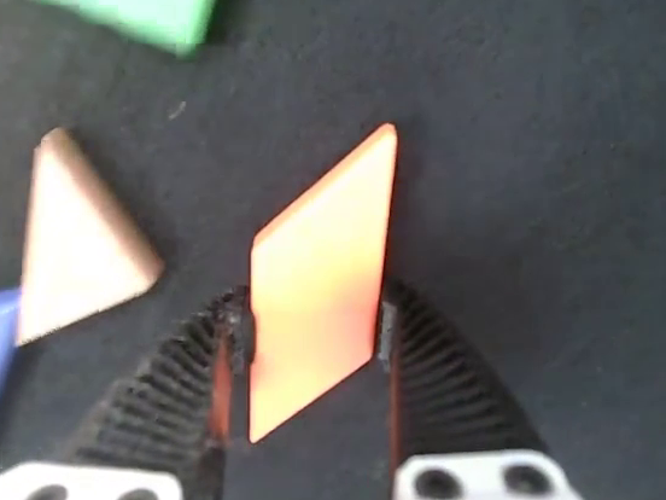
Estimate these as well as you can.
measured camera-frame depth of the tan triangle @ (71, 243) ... 11.0cm
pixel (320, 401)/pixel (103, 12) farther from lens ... pixel (320, 401)
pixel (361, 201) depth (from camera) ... 10.8cm
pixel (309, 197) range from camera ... 11.0cm
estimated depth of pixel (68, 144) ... 10.9cm
